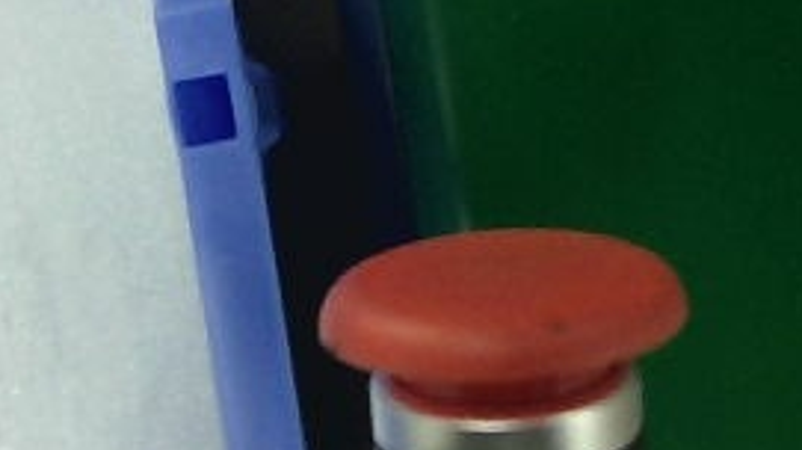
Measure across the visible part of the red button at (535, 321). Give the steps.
Real span ≈ 4.3 cm
Edge pixels: (321, 321), (685, 321)
Apparent span = 685 − 321 = 364 px
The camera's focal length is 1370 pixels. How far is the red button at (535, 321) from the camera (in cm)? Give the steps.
Distance = focal length × real span / apparent span = 1370 × 4.3 / 364 = 16.2 cm
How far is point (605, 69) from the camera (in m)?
0.273
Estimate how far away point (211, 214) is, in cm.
20.8
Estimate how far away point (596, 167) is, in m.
0.274
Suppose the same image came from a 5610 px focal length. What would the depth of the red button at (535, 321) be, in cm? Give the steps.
Distance = focal length × real span / apparent span = 5610 × 4.3 / 364 = 66.3 cm
